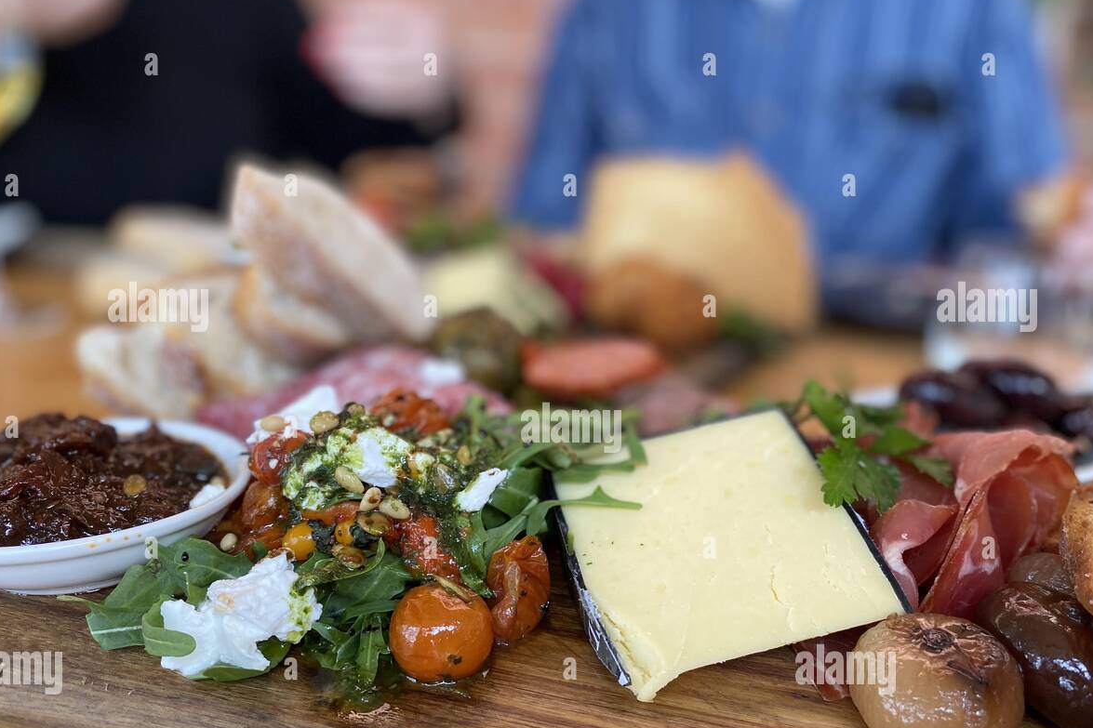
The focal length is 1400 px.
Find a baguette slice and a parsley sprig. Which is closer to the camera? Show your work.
Baguette slice: pixel (179, 356), depth ≈ 51.5 cm
Parsley sprig: pixel (864, 447), depth ≈ 44.8 cm
Compare the depths: 44.8 < 51.5
Closer: parsley sprig
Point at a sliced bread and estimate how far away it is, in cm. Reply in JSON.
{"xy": [328, 253], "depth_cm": 49.7}
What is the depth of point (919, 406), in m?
0.481
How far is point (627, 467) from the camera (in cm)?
43.5
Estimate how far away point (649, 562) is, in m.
0.409
